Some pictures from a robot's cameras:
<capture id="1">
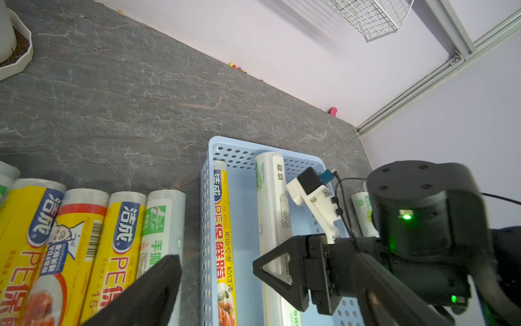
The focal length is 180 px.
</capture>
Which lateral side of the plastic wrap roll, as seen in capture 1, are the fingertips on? Right
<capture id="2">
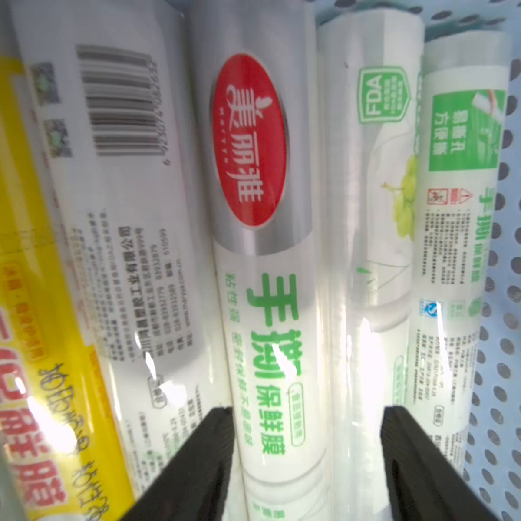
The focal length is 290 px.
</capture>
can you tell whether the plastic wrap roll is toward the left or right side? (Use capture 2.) Right
